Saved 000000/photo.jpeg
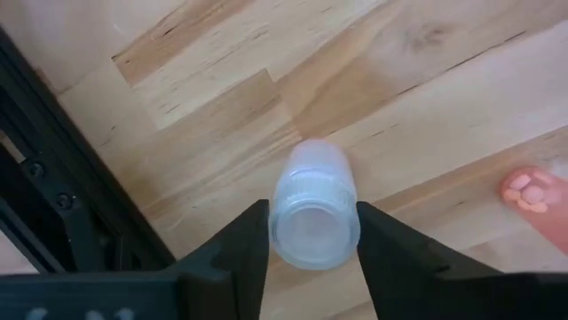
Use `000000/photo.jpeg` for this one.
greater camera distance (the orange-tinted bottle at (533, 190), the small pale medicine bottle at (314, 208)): The orange-tinted bottle.
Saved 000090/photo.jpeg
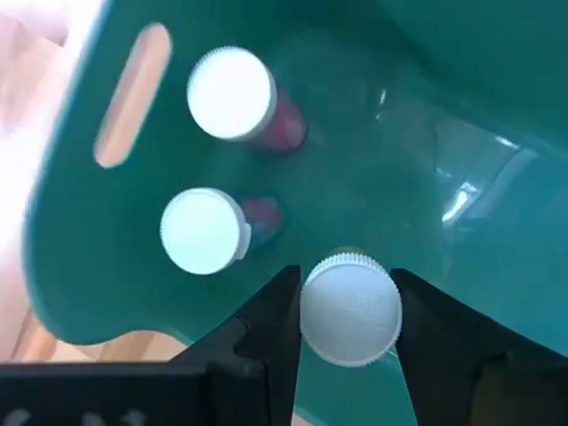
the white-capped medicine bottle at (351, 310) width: 27mm.
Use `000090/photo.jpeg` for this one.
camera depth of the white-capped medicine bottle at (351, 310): 97mm.
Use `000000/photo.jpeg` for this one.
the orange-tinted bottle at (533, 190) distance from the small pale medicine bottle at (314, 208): 121mm.
